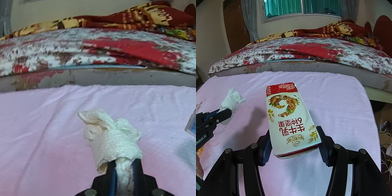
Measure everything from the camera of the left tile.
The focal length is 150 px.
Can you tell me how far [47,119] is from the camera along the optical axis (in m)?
0.299

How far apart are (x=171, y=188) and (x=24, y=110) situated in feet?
1.087

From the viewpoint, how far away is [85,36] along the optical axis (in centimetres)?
67.3

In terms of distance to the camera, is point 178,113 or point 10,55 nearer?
point 178,113

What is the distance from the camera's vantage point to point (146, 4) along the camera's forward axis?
1.365 m

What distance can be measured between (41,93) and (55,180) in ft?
0.853

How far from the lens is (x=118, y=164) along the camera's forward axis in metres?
0.098

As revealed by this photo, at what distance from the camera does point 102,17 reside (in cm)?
132.6

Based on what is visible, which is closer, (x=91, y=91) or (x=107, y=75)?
(x=91, y=91)

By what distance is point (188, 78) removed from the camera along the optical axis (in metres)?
0.468

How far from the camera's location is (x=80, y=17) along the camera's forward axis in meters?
1.352

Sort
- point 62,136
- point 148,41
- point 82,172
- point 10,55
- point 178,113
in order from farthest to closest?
point 148,41
point 10,55
point 178,113
point 62,136
point 82,172

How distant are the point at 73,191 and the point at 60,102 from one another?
218 mm

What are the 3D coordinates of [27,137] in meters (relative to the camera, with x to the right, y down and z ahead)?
(-0.134, 0.067, 0.256)

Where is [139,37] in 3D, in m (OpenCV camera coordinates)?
(0.201, -0.330, 0.738)

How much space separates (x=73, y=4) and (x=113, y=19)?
641 millimetres

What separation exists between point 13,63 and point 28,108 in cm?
21.2

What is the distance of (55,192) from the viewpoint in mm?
168

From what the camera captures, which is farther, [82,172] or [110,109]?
[110,109]

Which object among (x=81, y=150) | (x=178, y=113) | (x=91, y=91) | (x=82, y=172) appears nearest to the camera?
(x=82, y=172)

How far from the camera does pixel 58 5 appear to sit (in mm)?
1552

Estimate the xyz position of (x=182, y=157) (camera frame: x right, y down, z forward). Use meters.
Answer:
(0.138, 0.096, 0.207)

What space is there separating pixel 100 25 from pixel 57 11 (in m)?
0.833
